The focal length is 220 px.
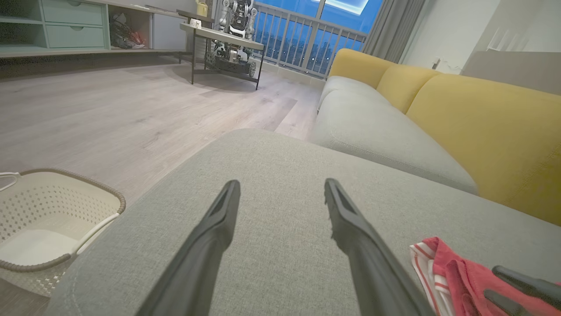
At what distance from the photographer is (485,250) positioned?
0.310 meters

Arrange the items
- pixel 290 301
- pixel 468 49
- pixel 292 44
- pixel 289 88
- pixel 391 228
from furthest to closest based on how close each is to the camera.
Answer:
pixel 292 44
pixel 289 88
pixel 468 49
pixel 391 228
pixel 290 301

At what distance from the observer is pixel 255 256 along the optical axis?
0.768 feet

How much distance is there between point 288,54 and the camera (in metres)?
3.656

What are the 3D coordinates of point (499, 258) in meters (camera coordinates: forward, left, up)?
(0.302, -0.330, -0.158)

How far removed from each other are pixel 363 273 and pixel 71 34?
2.185 meters

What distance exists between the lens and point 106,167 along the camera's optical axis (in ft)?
2.767

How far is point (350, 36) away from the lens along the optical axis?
338.0 centimetres

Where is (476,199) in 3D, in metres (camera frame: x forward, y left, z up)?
(0.475, -0.450, -0.106)

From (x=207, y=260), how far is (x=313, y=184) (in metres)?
0.306

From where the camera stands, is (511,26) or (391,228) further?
(511,26)

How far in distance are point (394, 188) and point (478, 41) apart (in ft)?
5.984

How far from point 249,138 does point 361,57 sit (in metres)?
2.502

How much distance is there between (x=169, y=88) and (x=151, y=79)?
24.2cm

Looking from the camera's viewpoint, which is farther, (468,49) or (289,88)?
(289,88)

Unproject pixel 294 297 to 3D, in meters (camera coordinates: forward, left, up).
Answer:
(0.208, -0.015, -0.142)

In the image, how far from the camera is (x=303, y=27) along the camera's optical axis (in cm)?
345.9

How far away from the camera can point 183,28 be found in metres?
1.856

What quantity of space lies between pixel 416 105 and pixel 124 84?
82.84 inches

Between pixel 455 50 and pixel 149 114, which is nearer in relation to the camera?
pixel 149 114

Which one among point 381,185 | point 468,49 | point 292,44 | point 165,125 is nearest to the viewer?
point 381,185

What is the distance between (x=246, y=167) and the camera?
37.5 centimetres

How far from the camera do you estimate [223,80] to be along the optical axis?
2.322 m
